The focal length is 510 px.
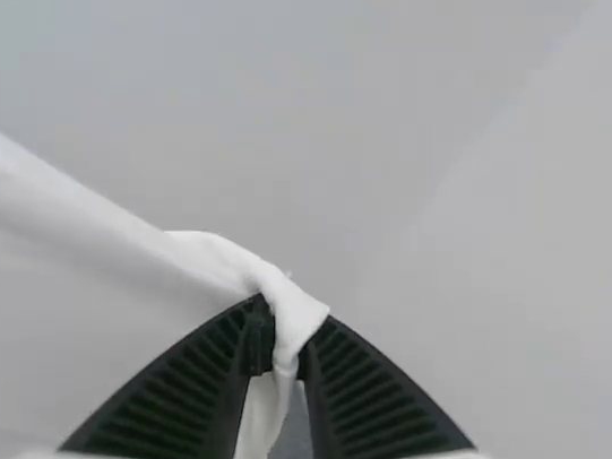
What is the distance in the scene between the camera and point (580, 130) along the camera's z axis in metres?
0.282

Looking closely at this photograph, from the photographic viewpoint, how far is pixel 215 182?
1.096ft

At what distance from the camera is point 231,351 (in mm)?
109

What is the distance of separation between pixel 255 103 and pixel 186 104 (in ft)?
0.163

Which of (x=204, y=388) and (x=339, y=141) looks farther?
(x=339, y=141)

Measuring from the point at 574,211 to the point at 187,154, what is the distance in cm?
23.9

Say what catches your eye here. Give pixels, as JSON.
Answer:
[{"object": "white shirt", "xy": [48, 283]}]

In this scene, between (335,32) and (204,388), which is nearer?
(204,388)

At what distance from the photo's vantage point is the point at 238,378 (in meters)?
0.104

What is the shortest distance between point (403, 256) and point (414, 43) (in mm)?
133

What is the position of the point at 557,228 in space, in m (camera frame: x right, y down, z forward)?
(0.139, 0.000, 0.279)

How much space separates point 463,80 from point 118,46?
0.242m

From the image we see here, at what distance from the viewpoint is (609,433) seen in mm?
262

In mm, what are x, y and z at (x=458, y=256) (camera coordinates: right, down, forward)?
(88, 15, 291)

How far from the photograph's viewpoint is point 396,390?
0.312 ft

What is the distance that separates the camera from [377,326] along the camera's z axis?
0.297m

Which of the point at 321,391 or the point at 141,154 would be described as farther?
the point at 141,154

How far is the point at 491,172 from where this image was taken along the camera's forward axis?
0.958 feet
